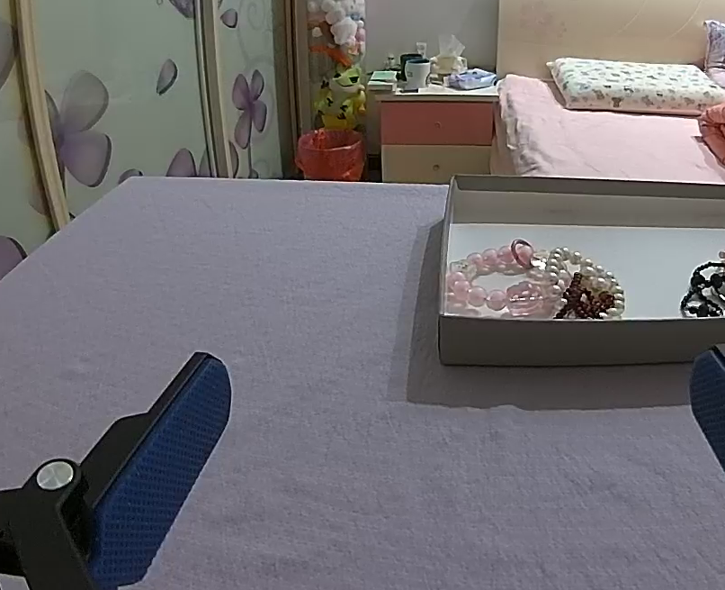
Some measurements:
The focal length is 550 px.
1. Check which of the shallow grey tray at <660, 342> and the nightstand at <434, 123> is farther from the camera.
The nightstand.
2. What's the depth to the purple cloth at <371, 511>? A rough figure will do.
9 in.
3. I want to know how far the pink bed at <688, 133> is from the nightstand at <434, 123>. A rough figure will do.
37 in.
4. Say the depth of the pink bed at <688, 133>. A rough figure will do.
60 in.
5. What's the depth to the surface at <181, 167>? A rough figure will do.
57 in.
6. Say how much deeper the surface at <496, 54> sits than the surface at <299, 236>. A rough figure will do.
65 in.
7. Give me the depth of the surface at <129, 193>. A rough figure will do.
21 in.
8. Which sits in front relative to the camera, the surface at <461, 456> or the surface at <668, 131>?
The surface at <461, 456>.
